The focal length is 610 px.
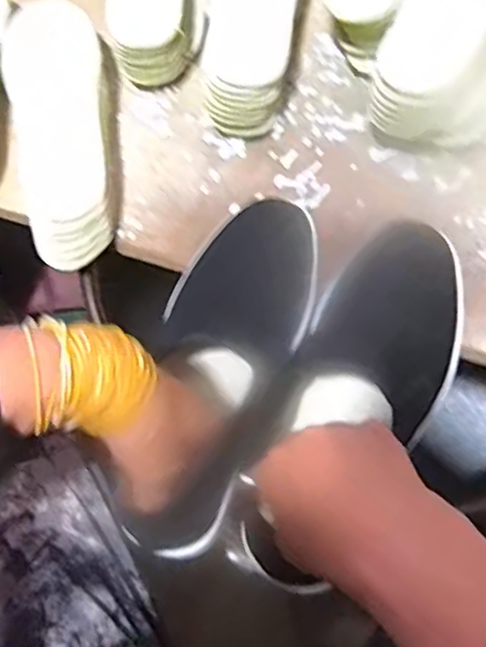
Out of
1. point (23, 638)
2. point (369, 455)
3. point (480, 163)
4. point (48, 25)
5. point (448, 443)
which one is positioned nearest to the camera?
point (369, 455)

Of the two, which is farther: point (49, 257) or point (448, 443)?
point (448, 443)

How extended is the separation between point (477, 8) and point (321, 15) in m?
0.15

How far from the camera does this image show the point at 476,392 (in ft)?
3.10

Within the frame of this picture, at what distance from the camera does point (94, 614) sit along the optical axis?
0.47m

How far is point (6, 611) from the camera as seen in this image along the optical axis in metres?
0.45

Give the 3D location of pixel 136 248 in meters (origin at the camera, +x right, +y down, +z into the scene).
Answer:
(-0.092, -0.065, 0.525)

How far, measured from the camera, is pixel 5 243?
0.81m

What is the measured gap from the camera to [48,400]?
0.27 metres

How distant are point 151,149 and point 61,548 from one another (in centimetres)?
35.6

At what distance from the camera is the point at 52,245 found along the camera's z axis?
48.7 centimetres

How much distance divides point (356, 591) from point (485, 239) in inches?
13.49

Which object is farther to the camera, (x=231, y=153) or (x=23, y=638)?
(x=231, y=153)

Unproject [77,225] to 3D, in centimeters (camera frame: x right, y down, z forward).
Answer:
(-13.3, -7.9, 48.7)

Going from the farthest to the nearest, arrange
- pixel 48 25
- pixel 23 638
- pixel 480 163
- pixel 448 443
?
pixel 448 443 > pixel 48 25 > pixel 480 163 > pixel 23 638

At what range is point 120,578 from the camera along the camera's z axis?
0.52 meters

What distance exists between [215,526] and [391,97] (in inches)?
14.47

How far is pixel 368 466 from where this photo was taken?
276mm

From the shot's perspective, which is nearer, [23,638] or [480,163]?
[23,638]

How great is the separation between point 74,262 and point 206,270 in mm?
110

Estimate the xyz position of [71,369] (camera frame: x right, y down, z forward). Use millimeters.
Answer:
(-78, 21, 276)

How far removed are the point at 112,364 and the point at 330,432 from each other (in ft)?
0.37

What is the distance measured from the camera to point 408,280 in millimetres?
480
